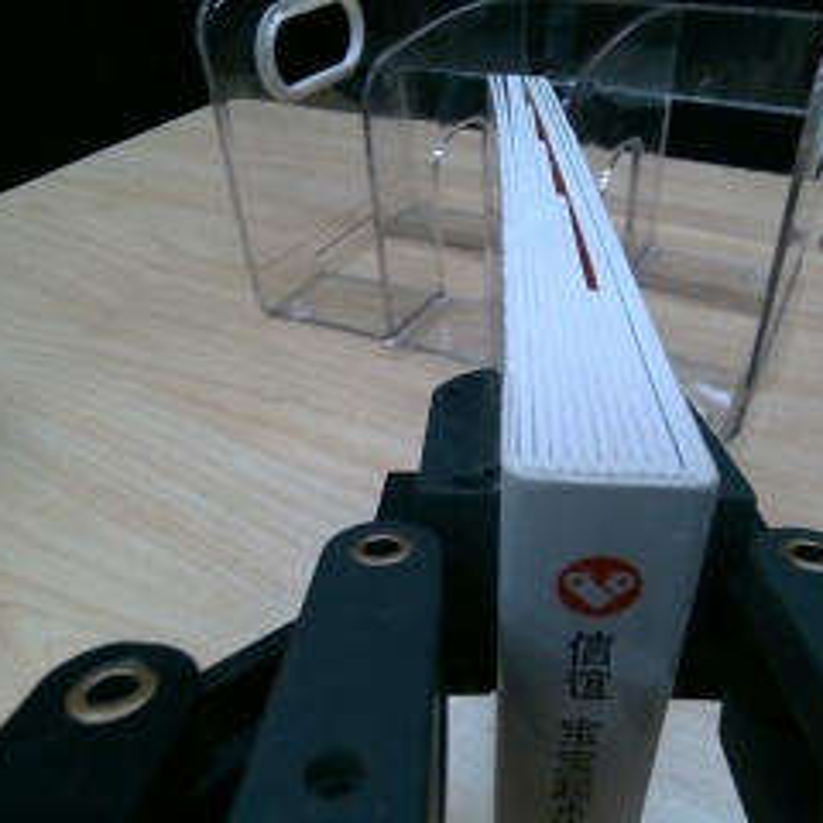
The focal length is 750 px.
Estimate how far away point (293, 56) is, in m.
0.34
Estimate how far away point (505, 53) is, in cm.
37.0
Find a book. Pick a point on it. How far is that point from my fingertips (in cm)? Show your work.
Where the fingertips would meet: pixel (551, 454), depth ~ 11.2 cm
Book: pixel (588, 344), depth ~ 8.4 cm
Forward = object depth - fingertip depth = 8.4 - 11.2 = -2.8 cm
Right of the fingertips ~ 0.2 cm
Down from the fingertips ~ -1.4 cm
Straight-line distance = sqrt(forward**2 + right**2 + down**2) = sqrt((-2.8)**2 + 0.2**2 + (-1.4)**2) = 3.1 cm
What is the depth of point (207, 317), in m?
0.38
